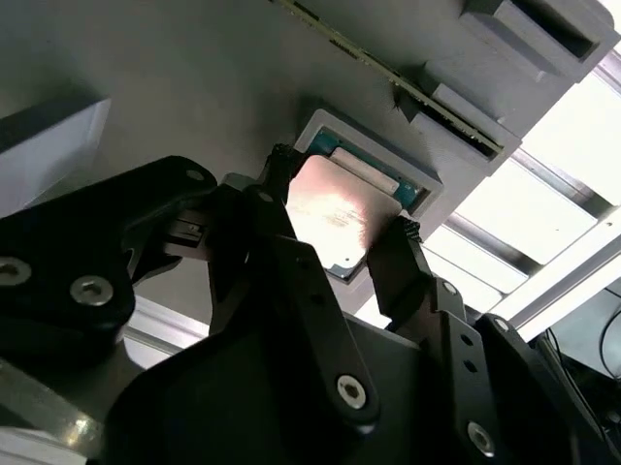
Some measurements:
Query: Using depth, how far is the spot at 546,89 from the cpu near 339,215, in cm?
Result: 8.7 cm
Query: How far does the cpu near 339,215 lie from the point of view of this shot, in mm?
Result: 149 mm
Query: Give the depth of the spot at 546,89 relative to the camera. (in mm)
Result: 136 mm
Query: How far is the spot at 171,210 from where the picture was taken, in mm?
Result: 94 mm
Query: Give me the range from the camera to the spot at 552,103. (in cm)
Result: 13.9 cm
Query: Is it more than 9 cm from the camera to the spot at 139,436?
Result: no
